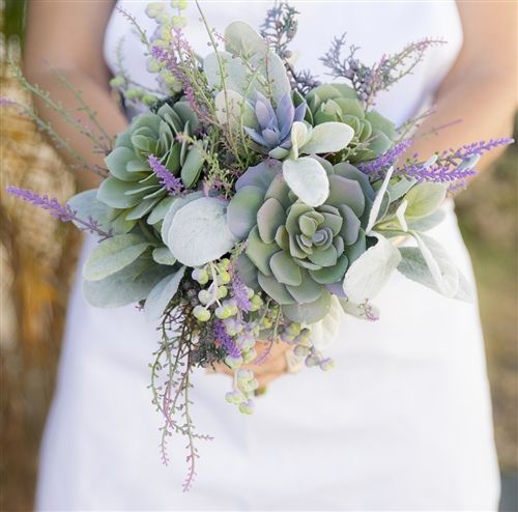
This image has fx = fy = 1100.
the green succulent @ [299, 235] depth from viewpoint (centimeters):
91.5
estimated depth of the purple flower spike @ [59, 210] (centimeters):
96.1
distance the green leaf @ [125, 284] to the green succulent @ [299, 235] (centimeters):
19.6
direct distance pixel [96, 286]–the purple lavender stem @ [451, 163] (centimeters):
34.7
